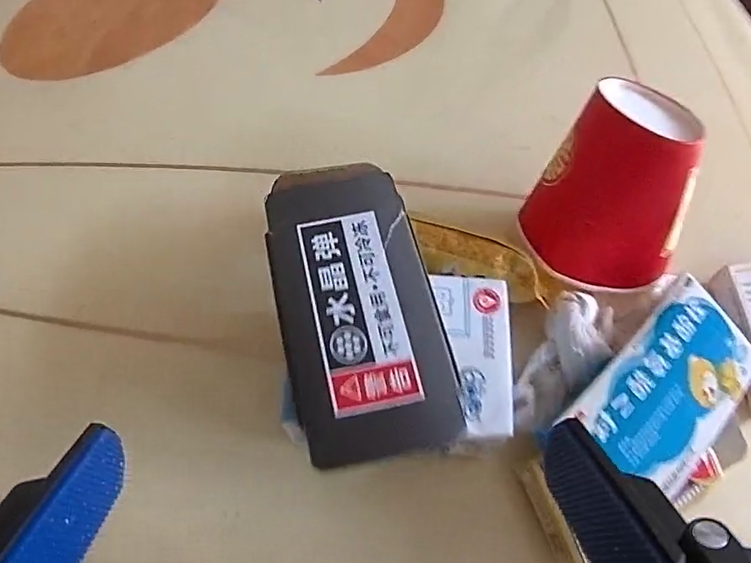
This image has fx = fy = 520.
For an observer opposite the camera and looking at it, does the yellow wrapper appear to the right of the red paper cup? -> Yes
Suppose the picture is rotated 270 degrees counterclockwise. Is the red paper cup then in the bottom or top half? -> Bottom
